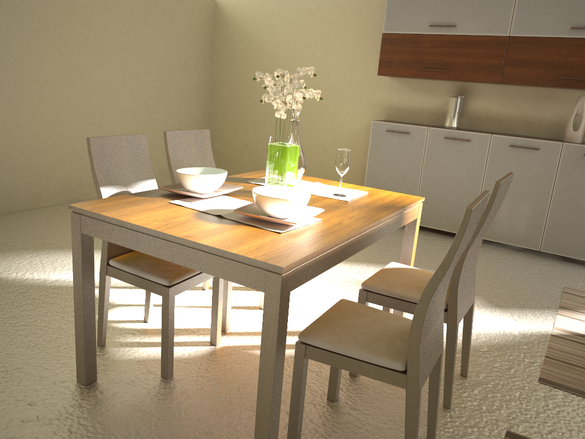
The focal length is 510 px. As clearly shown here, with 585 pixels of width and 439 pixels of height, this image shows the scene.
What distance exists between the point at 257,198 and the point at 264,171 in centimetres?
116

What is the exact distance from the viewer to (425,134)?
15.9ft

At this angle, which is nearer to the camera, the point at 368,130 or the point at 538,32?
the point at 538,32

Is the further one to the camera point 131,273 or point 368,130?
point 368,130

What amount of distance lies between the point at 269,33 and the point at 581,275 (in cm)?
413

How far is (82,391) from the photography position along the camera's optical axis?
6.99 ft

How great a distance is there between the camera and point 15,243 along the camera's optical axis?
3.78m

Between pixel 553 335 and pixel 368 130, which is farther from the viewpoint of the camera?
pixel 368 130

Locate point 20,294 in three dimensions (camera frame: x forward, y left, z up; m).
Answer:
(2.98, 1.60, -0.44)

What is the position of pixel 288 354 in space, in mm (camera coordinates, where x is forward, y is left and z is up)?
(2559, 19, -680)

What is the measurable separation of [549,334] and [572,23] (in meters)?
2.60

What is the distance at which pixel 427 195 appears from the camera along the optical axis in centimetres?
496

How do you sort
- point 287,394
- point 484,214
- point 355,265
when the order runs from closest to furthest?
1. point 484,214
2. point 287,394
3. point 355,265

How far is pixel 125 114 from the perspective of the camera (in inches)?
212

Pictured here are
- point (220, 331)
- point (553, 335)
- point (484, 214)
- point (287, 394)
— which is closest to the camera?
point (484, 214)

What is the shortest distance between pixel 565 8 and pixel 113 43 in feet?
13.5

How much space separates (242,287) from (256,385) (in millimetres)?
1114

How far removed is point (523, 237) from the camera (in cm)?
457

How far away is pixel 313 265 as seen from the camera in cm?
170

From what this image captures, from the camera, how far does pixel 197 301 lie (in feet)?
10.1

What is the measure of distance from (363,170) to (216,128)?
211cm

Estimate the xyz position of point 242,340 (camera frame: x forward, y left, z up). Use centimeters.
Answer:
(265, 26, -63)

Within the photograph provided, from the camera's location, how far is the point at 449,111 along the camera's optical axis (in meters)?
4.81
